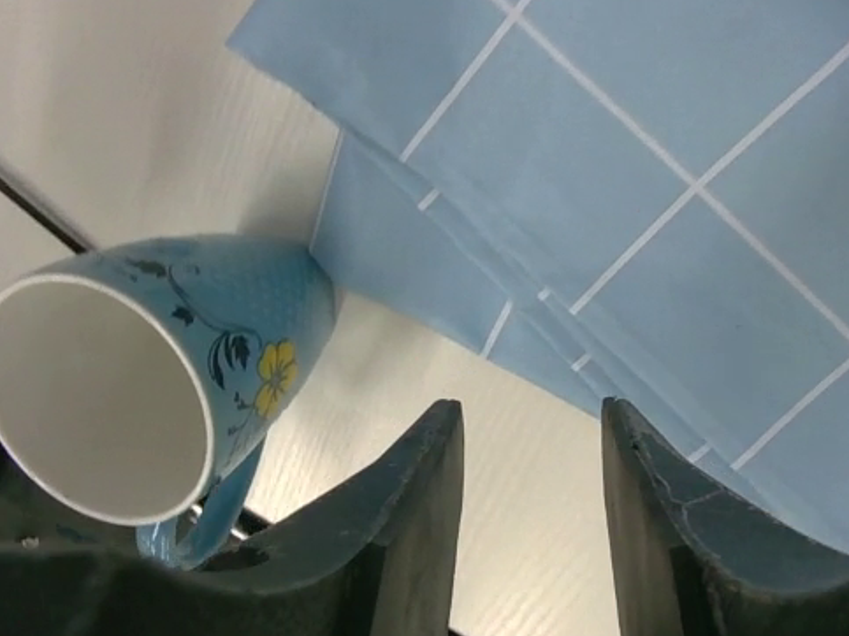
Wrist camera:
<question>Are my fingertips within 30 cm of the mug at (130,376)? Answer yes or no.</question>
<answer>Yes.</answer>
